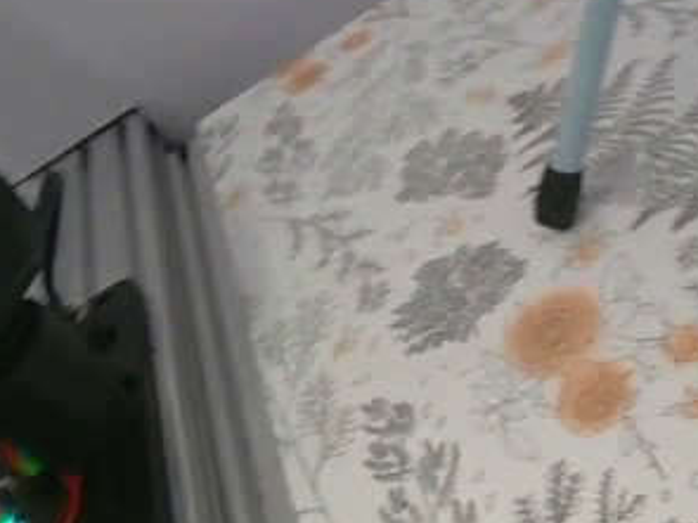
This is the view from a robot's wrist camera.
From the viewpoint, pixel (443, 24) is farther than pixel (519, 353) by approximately twenty-two centimetres.
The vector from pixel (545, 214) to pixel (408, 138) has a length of fourteen centimetres.
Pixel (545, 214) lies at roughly forty-two centimetres from the camera.
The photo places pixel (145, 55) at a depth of seventy-two centimetres.
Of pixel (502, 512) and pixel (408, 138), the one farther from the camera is pixel (408, 138).
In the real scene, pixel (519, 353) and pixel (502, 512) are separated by seven centimetres, point to point.
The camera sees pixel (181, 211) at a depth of sixty-four centimetres.
